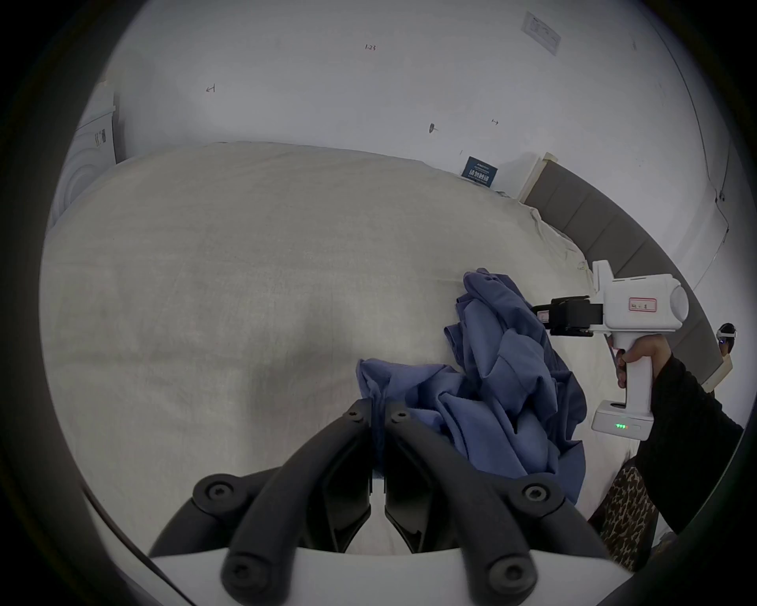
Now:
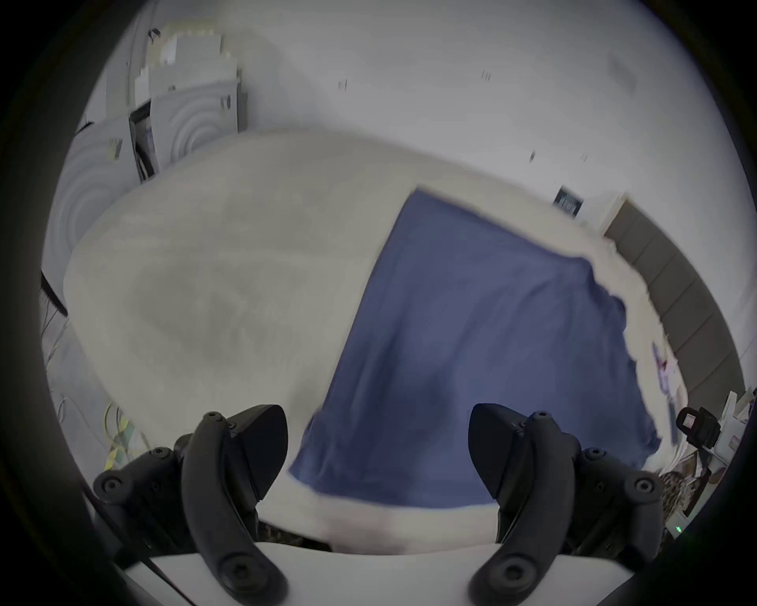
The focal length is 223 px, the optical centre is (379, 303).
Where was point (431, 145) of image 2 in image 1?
[310, 135]
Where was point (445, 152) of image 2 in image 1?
[327, 140]
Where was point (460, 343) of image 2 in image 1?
hidden
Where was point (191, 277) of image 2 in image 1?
out of view
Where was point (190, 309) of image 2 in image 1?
out of view
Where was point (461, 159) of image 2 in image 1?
[346, 145]
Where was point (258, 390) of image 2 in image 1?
out of view
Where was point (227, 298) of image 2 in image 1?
out of view
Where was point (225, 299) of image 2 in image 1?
out of view
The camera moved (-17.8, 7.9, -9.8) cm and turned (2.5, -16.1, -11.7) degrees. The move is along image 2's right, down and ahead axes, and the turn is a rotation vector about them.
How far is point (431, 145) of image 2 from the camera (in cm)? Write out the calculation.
Match in image 1: (310, 135)
Lens distortion: too large to triangulate
Depth ~ 88.9 cm
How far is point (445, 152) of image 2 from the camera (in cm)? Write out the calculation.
Match in image 1: (327, 140)
Lens distortion: too large to triangulate
Depth ~ 89.6 cm
